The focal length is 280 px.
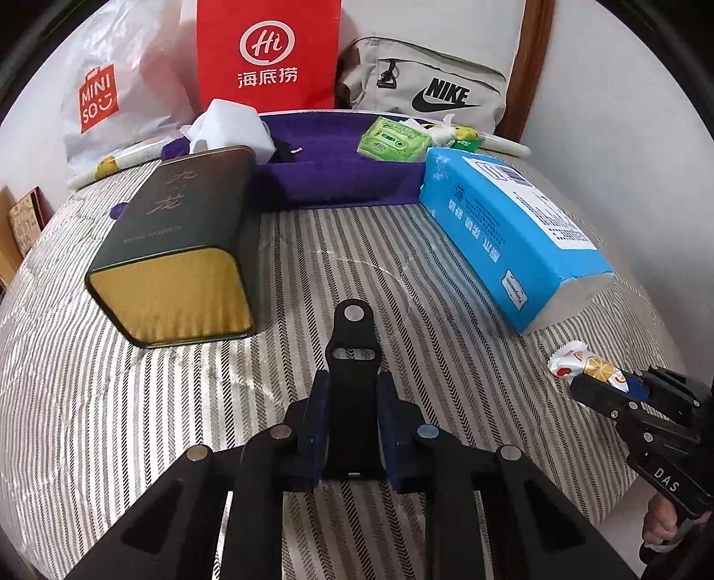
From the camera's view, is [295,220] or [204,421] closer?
[204,421]

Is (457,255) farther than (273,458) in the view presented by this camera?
Yes

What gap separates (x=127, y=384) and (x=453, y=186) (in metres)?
0.249

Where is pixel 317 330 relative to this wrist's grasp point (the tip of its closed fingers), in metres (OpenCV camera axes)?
(-0.019, -0.024, 0.014)

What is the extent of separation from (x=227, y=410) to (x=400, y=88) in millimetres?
500

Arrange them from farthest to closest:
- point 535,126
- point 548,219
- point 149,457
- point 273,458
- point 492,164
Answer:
point 535,126 → point 492,164 → point 548,219 → point 149,457 → point 273,458

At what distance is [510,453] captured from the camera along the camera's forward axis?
0.064 meters

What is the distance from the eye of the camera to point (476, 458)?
0.069 metres

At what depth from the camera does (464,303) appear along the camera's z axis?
166 millimetres

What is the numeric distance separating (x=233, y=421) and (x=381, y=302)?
0.104 metres

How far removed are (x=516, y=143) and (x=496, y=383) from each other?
0.547 meters

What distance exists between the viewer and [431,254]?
0.195 metres

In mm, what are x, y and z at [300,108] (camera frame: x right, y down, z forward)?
(-86, -336, 360)

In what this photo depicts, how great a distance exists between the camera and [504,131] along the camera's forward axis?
0.553 metres

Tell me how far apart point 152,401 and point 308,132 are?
0.364m

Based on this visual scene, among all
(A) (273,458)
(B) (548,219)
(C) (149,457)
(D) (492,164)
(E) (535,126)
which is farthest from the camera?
(E) (535,126)

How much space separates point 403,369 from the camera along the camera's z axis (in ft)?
0.447

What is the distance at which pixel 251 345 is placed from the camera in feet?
0.442

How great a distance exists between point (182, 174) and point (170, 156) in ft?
0.492

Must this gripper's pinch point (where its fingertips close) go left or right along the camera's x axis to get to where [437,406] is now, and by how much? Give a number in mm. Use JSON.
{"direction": "right", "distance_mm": 42}

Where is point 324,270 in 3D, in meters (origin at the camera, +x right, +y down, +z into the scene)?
(-0.018, -0.025, 0.173)

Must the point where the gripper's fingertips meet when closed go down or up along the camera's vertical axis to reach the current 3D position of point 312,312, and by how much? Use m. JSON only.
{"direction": "up", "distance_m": 0.034}

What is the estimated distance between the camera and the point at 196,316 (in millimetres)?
116

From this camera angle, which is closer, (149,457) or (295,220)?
(149,457)

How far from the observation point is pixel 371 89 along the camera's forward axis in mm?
353

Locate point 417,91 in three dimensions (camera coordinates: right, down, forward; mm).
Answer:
(110, -372, 348)

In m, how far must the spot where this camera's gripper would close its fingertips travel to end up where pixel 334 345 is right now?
0.020
